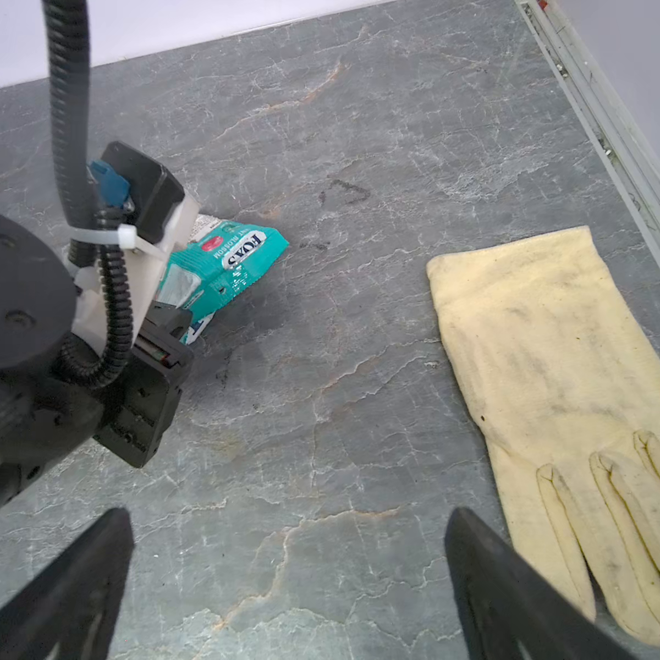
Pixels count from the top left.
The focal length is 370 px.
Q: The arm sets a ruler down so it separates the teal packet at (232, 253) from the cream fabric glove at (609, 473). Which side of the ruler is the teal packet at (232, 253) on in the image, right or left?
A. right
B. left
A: B. left
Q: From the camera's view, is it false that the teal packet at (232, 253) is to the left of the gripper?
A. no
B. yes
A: A. no
